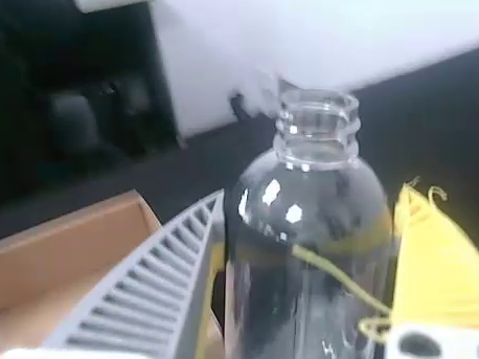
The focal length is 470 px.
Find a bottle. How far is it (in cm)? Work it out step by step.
Position in the image: (309, 193)
Edge pixels: (227, 234), (391, 234)
Span in the image = 391 − 227 = 164 px
Real span ≈ 4.1 cm
Depth = focal length × real span / span in the image = 470 × 4.1 / 164 = 11.7 cm
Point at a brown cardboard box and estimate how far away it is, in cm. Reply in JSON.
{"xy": [31, 275], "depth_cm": 33.0}
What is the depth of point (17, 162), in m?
0.653
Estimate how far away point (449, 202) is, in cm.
43.0
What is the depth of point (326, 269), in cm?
11.1
